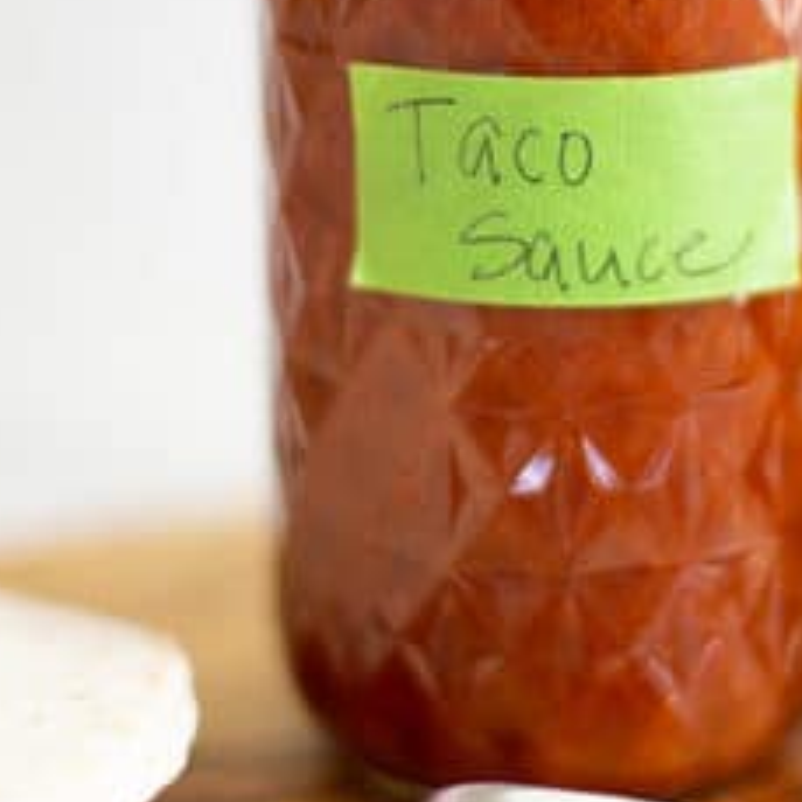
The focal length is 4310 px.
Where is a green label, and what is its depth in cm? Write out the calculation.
Pixel: (576, 187)
Opposite edges: (358, 187), (796, 187)
Size in pixels = 796 - 358 = 438 px
Actual size ≈ 4.9 cm
Depth = focal length × actual size / size in pixels = 4310 × 4.9 / 438 = 48.2 cm
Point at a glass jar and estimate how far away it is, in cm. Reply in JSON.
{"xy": [551, 134], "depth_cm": 47.6}
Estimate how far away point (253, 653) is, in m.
0.558
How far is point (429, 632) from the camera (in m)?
0.496
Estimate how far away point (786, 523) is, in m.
0.506
